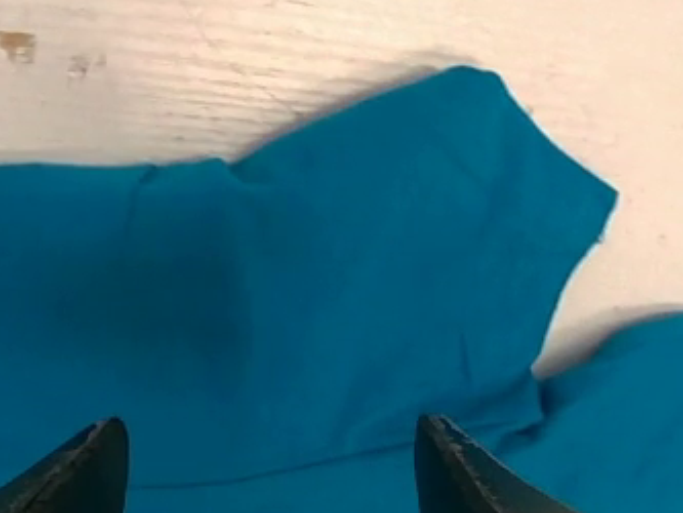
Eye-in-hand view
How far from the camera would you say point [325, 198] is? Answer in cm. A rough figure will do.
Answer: It's about 21cm away.
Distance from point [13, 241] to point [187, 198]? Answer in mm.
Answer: 43mm
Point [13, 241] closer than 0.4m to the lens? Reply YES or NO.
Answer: YES
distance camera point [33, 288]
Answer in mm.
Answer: About 194mm from the camera.
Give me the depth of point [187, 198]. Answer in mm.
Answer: Maybe 198mm.
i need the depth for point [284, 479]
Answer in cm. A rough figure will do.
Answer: Depth: 22cm.
